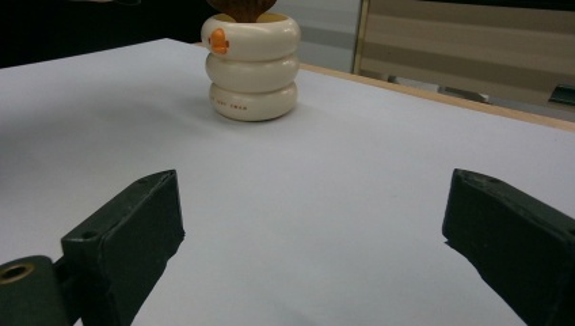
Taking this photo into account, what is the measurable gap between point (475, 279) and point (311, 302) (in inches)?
3.80

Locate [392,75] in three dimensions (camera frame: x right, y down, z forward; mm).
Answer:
(523, -430, 1454)

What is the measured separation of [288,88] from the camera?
325mm

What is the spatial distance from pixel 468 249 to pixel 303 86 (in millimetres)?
365

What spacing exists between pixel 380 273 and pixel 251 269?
75 mm

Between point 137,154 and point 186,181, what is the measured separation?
6.8 cm

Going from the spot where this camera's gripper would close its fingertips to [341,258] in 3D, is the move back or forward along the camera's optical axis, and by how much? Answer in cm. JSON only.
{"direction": "forward", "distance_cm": 6.6}

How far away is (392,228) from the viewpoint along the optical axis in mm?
199

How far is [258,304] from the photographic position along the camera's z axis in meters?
0.153

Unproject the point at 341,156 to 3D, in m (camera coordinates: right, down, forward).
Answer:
(0.050, -0.005, 0.272)

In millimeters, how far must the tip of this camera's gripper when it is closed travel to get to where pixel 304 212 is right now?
103

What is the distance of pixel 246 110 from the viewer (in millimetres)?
311

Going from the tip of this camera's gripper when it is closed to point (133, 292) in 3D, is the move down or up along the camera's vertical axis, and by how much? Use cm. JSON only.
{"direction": "down", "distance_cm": 2.2}

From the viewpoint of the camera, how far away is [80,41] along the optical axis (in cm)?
74.6

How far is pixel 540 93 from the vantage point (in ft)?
3.750

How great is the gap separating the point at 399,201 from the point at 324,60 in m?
1.481

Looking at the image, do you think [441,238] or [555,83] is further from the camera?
[555,83]

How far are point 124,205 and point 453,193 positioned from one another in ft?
0.301

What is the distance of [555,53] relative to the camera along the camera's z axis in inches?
41.88

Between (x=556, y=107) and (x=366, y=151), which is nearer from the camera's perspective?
(x=366, y=151)

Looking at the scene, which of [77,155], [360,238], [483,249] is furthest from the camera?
[77,155]

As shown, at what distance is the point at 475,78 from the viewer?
125.1 cm

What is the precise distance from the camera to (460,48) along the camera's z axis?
122.9cm

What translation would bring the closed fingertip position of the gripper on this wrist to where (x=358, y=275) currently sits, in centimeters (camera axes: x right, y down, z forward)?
(3.2, 5.8, 5.7)

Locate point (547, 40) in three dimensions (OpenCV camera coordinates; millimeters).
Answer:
(939, -441, 1058)

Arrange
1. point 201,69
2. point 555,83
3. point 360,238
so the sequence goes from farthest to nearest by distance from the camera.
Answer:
point 555,83 > point 201,69 > point 360,238

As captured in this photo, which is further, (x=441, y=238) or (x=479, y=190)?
(x=441, y=238)
